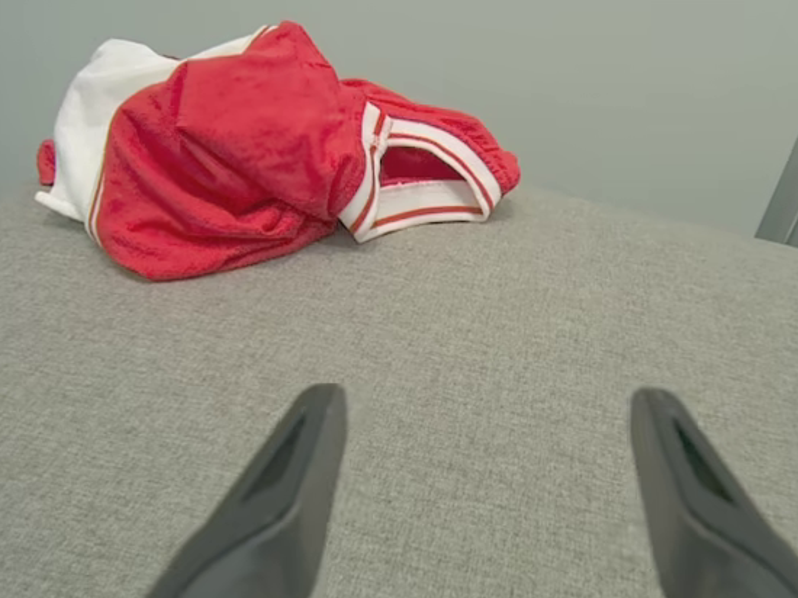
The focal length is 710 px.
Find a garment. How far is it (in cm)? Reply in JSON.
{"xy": [229, 150], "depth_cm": 29.5}
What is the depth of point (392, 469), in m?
0.233
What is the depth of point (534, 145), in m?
0.738
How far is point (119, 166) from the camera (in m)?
0.299
